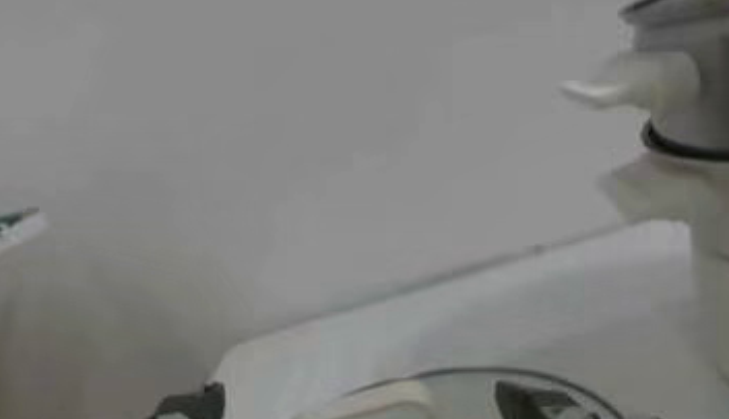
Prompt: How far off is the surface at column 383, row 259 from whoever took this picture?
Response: 72.1 centimeters

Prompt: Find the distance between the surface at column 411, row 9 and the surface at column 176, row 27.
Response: 23.7 centimeters

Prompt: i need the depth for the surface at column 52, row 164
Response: 72.8 centimeters

